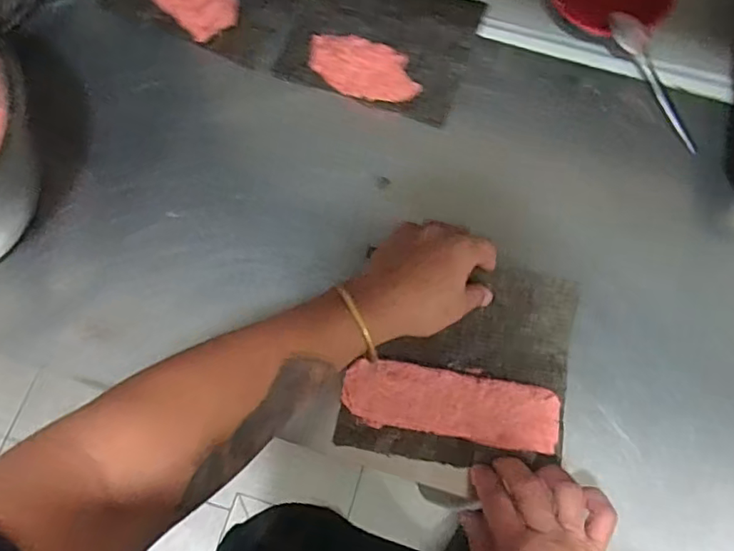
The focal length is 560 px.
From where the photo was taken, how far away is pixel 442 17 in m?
0.64

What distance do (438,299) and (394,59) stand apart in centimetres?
29.5

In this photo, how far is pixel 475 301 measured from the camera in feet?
1.63

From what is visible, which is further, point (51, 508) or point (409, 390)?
point (409, 390)

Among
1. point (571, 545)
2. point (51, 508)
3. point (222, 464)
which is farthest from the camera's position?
point (571, 545)

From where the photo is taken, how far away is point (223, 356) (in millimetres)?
367

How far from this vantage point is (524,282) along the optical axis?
0.52 metres

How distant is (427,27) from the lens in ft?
2.07

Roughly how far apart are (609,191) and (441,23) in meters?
0.27

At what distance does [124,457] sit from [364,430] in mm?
251

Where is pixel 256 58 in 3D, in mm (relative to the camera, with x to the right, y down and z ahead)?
(-122, -241, 627)

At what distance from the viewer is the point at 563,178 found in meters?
0.65

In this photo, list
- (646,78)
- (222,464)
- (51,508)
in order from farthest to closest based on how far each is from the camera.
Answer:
1. (646,78)
2. (222,464)
3. (51,508)

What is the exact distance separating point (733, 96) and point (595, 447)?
0.94m

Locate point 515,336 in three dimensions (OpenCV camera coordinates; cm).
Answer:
(14.0, 5.7, 52.3)

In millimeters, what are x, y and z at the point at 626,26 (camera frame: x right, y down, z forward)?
(279, -266, 594)

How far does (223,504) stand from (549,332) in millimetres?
943

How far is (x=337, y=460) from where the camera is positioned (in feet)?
4.11

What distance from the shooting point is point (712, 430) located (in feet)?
3.96

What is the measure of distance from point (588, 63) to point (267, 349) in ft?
1.56

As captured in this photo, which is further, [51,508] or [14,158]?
[14,158]

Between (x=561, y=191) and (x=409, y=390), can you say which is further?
(x=561, y=191)

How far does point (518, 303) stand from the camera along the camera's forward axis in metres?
0.52
